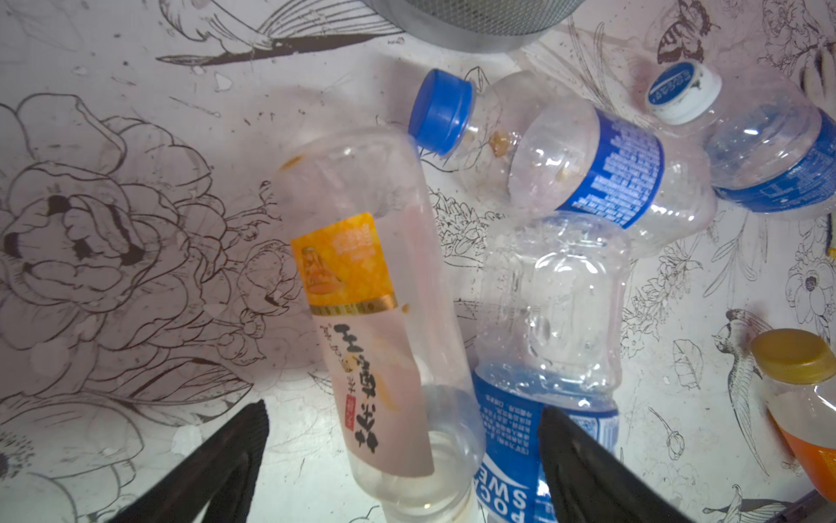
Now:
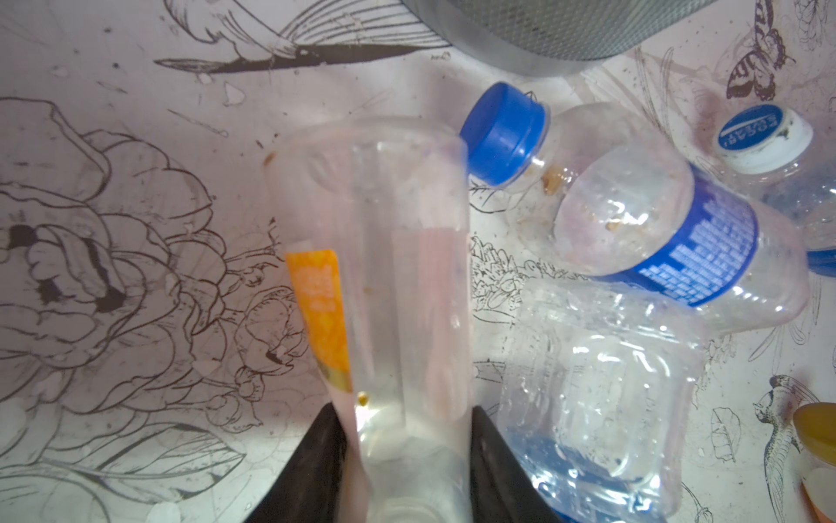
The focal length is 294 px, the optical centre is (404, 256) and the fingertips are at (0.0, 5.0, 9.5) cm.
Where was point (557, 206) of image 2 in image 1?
[510, 164]
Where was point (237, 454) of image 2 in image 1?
[245, 384]
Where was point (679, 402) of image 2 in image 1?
[616, 296]
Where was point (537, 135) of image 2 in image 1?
[467, 107]
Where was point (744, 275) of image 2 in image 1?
[657, 193]
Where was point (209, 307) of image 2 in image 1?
[214, 259]
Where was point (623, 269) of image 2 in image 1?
[559, 204]
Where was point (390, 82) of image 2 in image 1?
[354, 65]
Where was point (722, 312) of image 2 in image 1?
[648, 228]
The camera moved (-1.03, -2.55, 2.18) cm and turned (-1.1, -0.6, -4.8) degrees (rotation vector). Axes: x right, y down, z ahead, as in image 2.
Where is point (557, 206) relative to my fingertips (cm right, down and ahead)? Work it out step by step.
In image 1: (510, 164)
Lens distortion: small, but non-square pixels can throw off triangulation
Estimated depth: about 10.7 cm
Right of the camera = (x - centre x) * depth / focal length = (557 - 404) * 10.7 / 294 = 5.6 cm
Down from the camera = (y - centre y) * depth / focal length = (206 - 256) * 10.7 / 294 = -1.8 cm
Offset = (right, down, depth) - fingertips = (5.6, -1.8, 10.7) - (0.0, 5.0, 9.5) = (5.6, -6.8, 1.2) cm
Between the fingers? no
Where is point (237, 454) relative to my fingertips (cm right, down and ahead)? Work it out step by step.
In image 1: (245, 384)
Lens distortion: small
Corrected for the turn = (245, 384) rotated by (1.1, 0.6, 4.8) degrees = (240, 363)
Disparity in y = 363 - 454 = -91 px
Pixels from centre = 363 - 256 = 107 px
Depth = (focal length * move down - pixels from centre * move ahead) / disparity = (294 * (-2.55) - 107 * 2.18) / (-91) = (-749.7 - 233.26) / (-91) = -982.96 / (-91) = 10.8 cm
Right of the camera: about -6.1 cm
Down from the camera: about 6.9 cm
Offset = (right, down, depth) - fingertips = (-6.1, 6.9, 10.8) - (0.0, 5.0, 9.5) = (-6.1, 1.9, 1.3) cm
Between the fingers? no
